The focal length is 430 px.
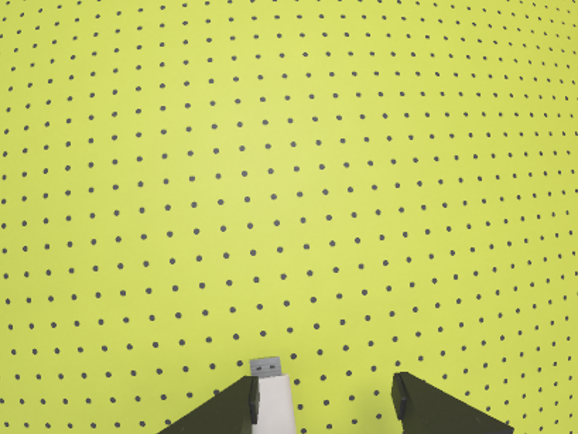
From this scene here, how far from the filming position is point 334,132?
0.713ft

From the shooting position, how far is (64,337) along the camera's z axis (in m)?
0.18

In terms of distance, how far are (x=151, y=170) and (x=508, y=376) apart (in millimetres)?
220

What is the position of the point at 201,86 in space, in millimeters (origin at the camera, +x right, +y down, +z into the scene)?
(-45, -67, 212)

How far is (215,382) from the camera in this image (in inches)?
7.51

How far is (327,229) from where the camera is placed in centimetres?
20.9

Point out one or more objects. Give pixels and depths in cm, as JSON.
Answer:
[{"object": "plug", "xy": [273, 406], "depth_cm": 18.4}]

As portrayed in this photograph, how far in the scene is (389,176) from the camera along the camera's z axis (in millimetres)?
217

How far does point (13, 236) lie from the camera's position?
0.19 meters

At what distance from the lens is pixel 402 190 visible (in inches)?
8.54

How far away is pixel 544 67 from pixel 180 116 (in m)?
0.24

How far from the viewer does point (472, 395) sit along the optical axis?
205mm

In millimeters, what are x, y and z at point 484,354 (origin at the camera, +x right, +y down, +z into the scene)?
(105, 74, 209)
